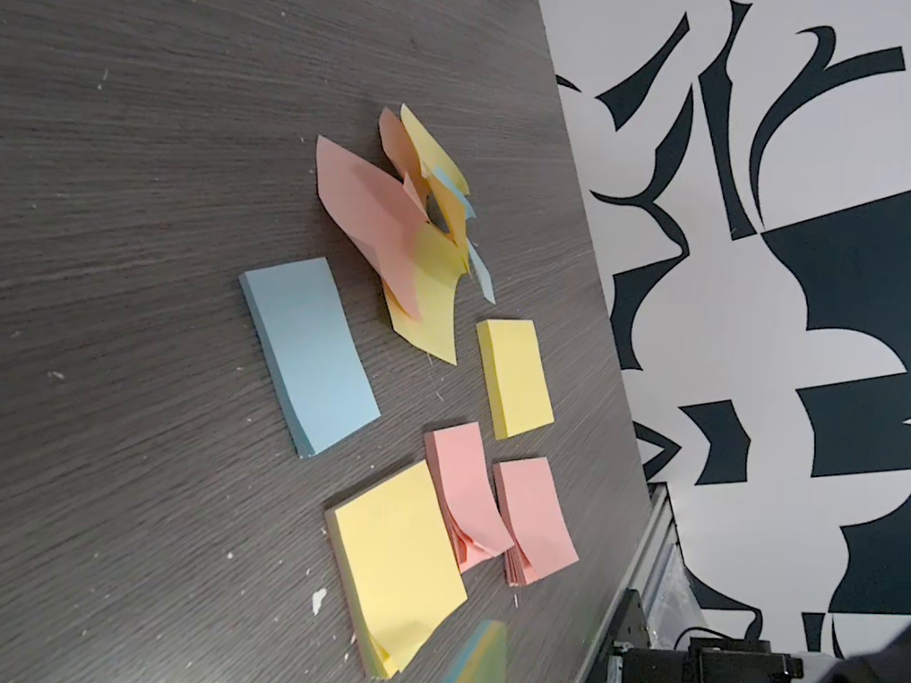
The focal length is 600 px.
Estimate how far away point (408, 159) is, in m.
0.325
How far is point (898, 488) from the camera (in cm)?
64.9
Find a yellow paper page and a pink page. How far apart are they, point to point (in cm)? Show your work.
Yellow paper page: at (520, 405), depth ≈ 43.3 cm
Pink page: at (478, 532), depth ≈ 35.6 cm
Gap across the image ≈ 8.1 cm
Depth gap = 43.3 - 35.6 = 7.7 cm
Distance = √(gap across the image² + depth gap²) = √(8.1² + 7.7²) = 11.2 cm
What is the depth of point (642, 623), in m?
0.580
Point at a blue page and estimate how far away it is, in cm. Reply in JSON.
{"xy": [323, 389], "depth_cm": 26.9}
